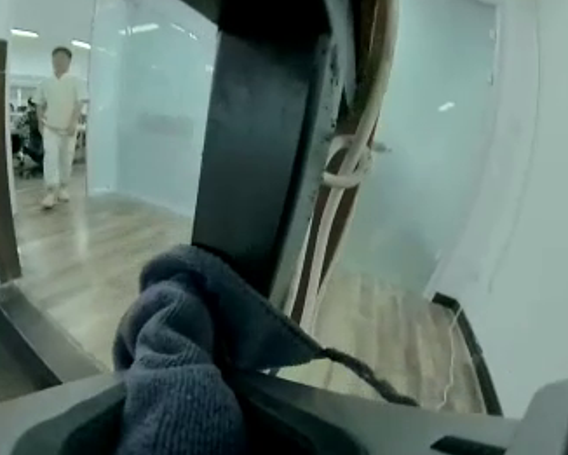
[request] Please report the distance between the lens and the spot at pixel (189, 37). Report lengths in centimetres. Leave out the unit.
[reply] 214.9
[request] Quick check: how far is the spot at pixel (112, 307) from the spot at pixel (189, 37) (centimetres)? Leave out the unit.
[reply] 252.0
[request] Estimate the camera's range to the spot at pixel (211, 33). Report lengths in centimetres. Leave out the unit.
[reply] 210.7
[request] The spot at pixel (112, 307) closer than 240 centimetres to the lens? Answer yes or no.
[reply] yes
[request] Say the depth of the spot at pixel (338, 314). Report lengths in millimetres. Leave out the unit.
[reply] 1689
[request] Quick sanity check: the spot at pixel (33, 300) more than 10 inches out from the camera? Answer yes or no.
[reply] yes
